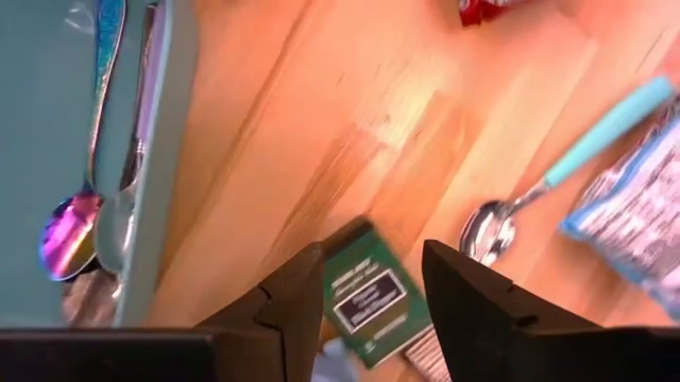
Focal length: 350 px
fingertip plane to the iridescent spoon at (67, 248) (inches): 3.4
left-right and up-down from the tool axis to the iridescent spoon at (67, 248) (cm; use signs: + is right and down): (-17.8, 4.7)
